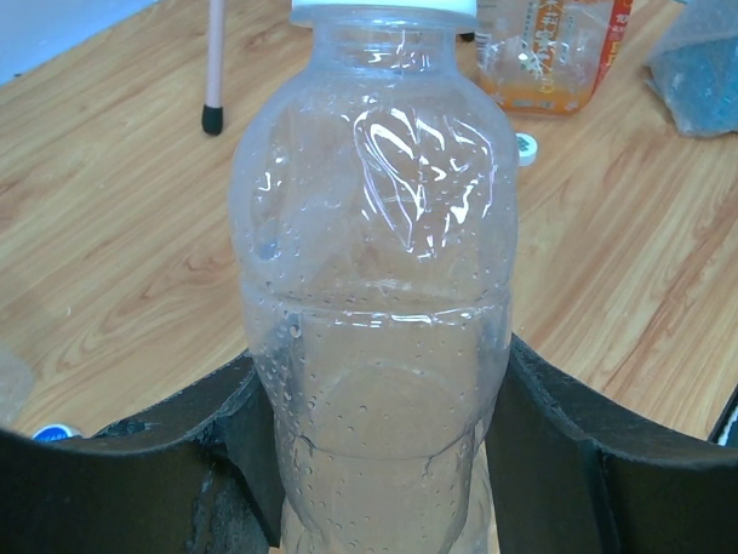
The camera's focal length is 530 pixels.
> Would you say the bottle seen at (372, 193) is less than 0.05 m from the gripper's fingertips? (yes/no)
no
